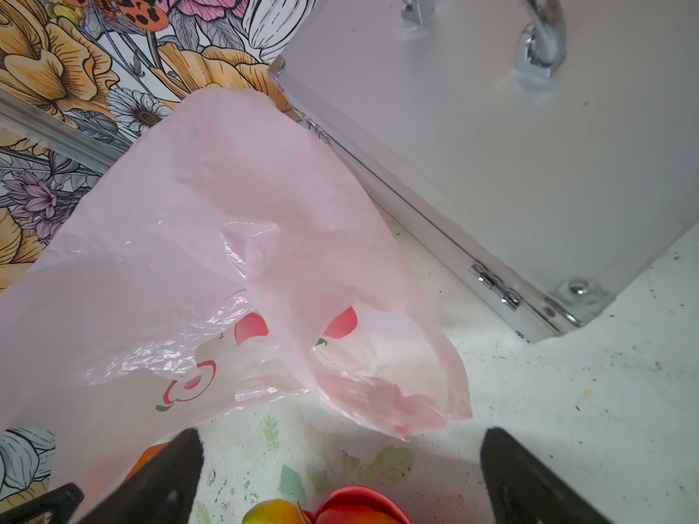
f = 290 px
Which is closer to the camera if you compare pixel column 295, row 404 and pixel column 672, row 339?
A: pixel column 295, row 404
B: pixel column 672, row 339
B: pixel column 672, row 339
What's nearer the camera in this picture, pixel column 288, row 505 or pixel column 36, row 217?
A: pixel column 36, row 217
B: pixel column 288, row 505
B: pixel column 288, row 505
Depth to pixel column 178, row 461, please.
A: 76 mm
B: 22 mm
C: 141 mm
D: 41 mm
A: 76 mm
From this vantage point, how far off is pixel column 346, row 465?
A: 180 mm
B: 286 mm
B: 286 mm
How far are pixel column 280, row 60 and pixel column 288, row 505 from each other?
A: 587 mm
B: 329 mm
C: 185 mm
D: 104 mm
B: 329 mm
